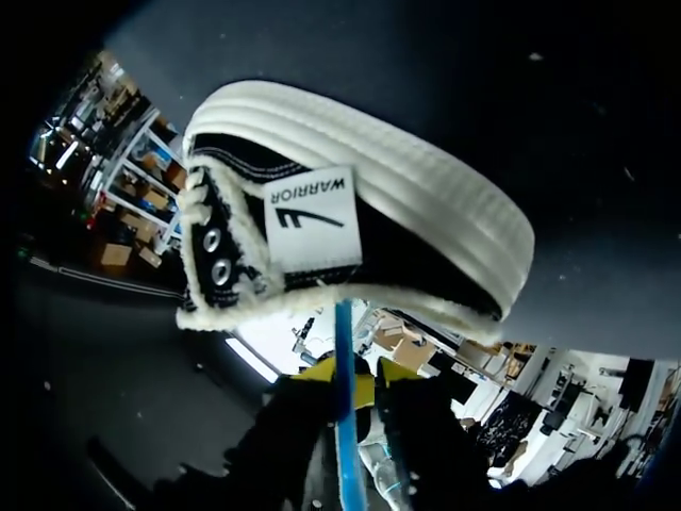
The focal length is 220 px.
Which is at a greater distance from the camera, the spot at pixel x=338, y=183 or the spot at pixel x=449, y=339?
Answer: the spot at pixel x=449, y=339
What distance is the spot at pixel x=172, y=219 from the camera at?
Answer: 2200 mm
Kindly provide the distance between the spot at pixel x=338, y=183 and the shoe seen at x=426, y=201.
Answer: 30 mm
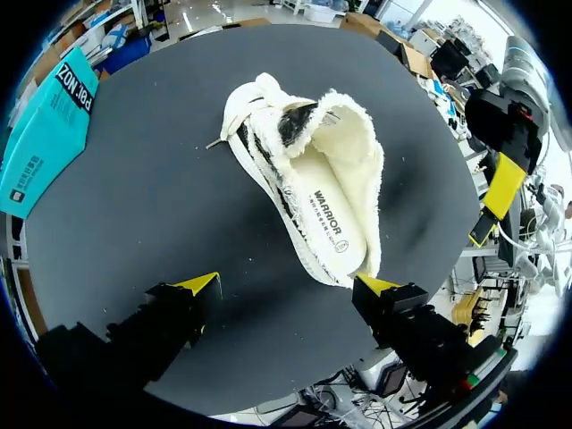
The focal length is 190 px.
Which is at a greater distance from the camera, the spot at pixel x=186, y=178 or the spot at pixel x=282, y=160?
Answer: the spot at pixel x=186, y=178
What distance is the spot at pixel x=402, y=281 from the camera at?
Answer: 226 mm
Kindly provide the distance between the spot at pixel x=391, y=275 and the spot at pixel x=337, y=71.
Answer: 373 mm
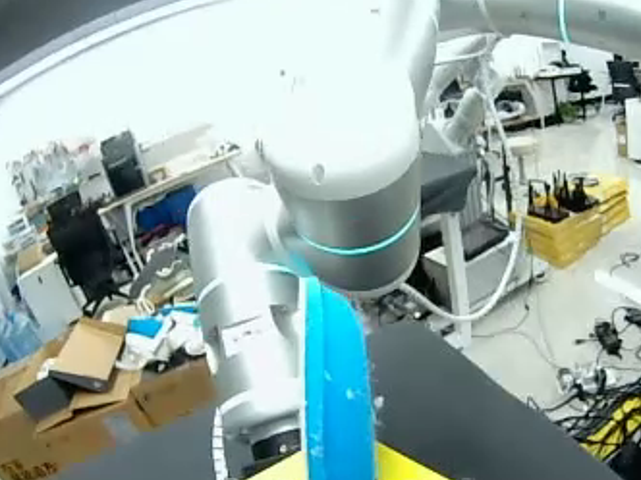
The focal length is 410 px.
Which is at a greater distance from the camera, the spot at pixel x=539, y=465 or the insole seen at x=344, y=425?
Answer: the spot at pixel x=539, y=465
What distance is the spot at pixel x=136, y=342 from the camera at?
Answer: 1234 mm
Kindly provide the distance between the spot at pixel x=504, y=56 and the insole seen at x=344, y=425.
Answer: 6039 mm
